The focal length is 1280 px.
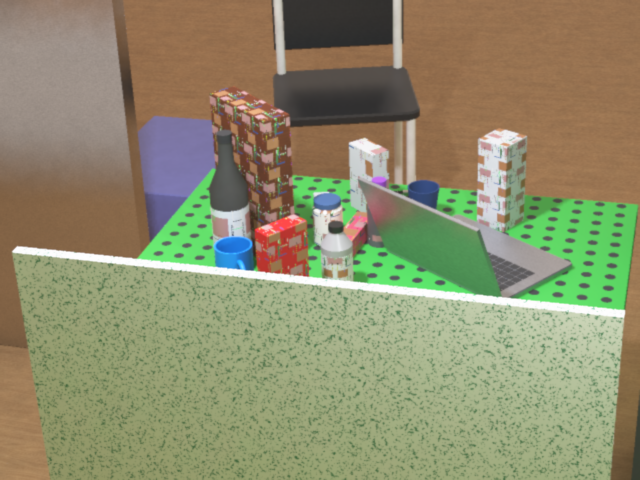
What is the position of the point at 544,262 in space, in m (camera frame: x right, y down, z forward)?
(0.448, 0.045, 2.548)

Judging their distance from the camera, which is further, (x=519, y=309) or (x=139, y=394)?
(x=139, y=394)

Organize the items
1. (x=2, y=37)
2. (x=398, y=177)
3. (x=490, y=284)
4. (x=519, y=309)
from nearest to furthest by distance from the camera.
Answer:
(x=519, y=309)
(x=490, y=284)
(x=2, y=37)
(x=398, y=177)

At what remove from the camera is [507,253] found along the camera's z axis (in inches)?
101.84

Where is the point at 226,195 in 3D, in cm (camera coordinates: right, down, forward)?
(-18.1, -8.6, 247.3)

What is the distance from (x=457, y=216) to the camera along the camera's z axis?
2742mm

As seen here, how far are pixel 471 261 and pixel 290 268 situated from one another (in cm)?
33.9

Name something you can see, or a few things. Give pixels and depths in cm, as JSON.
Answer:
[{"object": "jar", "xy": [325, 213], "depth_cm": 261.9}, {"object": "bottle", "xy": [337, 254], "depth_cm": 244.2}]

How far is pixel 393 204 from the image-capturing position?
97.20 inches

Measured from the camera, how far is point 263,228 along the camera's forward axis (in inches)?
92.60

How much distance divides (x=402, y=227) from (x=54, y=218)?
120.5cm

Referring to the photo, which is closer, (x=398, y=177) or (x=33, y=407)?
(x=33, y=407)

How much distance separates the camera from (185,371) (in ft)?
7.135

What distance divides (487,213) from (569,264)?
24.4 cm

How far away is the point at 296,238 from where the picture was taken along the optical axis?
2373 millimetres

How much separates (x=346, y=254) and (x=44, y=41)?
1109mm

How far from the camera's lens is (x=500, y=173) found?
2641mm

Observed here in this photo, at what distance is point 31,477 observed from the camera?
3.070 meters
